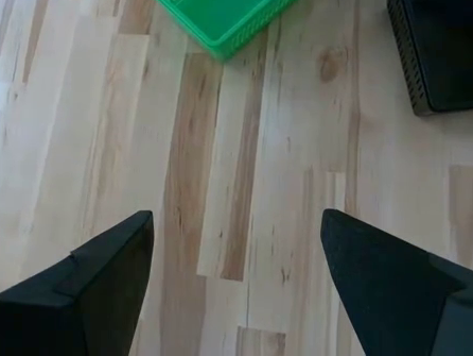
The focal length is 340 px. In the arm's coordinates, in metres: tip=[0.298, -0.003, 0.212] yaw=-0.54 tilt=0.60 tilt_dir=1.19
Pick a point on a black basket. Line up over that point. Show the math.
Black basket: at (469, 19)
Where the gripper would land: (249, 245)
Gap right in the image ≈ 0.232 m
Gap up in the image ≈ 0.224 m
Image right, in the arm's axes = (cos(yaw), sin(yaw)) = (cos(-0.54), sin(-0.54)) = (0.858, -0.514)
Image up, in the arm's axes = (-sin(yaw), cos(yaw)) = (0.514, 0.858)
Move = gap right * image right + gap up * image up = 0.232 * (0.858, -0.514) + 0.224 * (0.514, 0.858) = (0.314, 0.073) m
New position = tip + move = (0.298, -0.003) + (0.314, 0.073) = (0.612, 0.070) m
Length of the move = sqrt(0.314^2 + 0.073^2) = 0.322 m
Lined up already (within 0.02 m)? 0.322 >= 0.02, so no
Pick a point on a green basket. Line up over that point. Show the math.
Green basket: at (224, 4)
Where the gripper would land: (249, 245)
Gap right in the image ≈ -0.020 m
Gap up in the image ≈ 0.262 m
Image right, in the arm's axes = (cos(yaw), sin(yaw)) = (cos(-0.54), sin(-0.54)) = (0.858, -0.514)
Image up, in the arm's axes = (-sin(yaw), cos(yaw)) = (0.514, 0.858)
Move = gap right * image right + gap up * image up = -0.020 * (0.858, -0.514) + 0.262 * (0.514, 0.858) = (0.118, 0.235) m
New position = tip + move = (0.298, -0.003) + (0.118, 0.235) = (0.416, 0.232) m
Length of the move = sqrt(0.118^2 + 0.235^2) = 0.263 m
Lined up already (within 0.02 m)? 0.263 >= 0.02, so no
